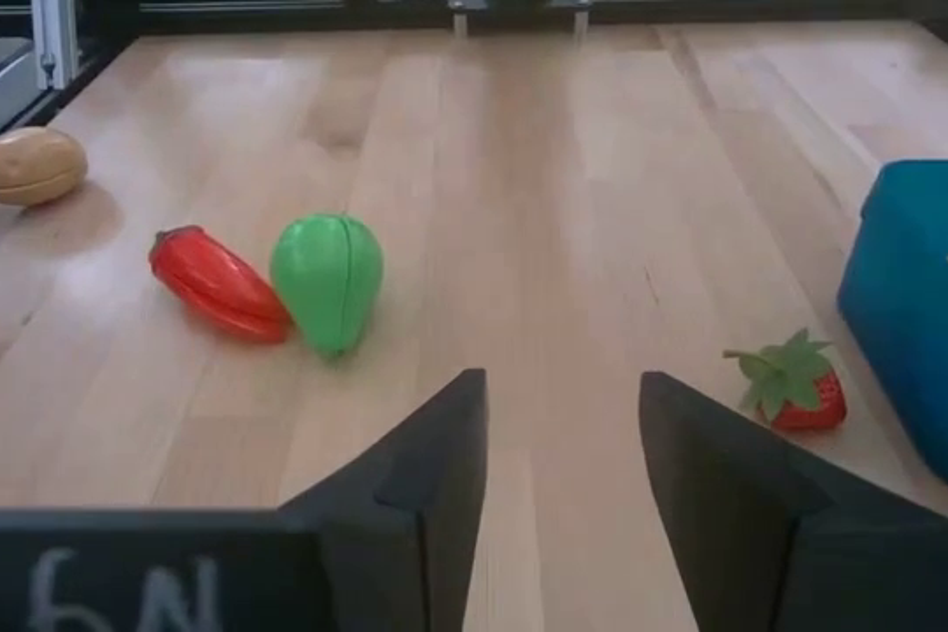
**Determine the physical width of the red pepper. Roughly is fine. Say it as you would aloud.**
Three centimetres

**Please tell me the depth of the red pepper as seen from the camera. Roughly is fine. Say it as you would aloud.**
Twenty-six centimetres

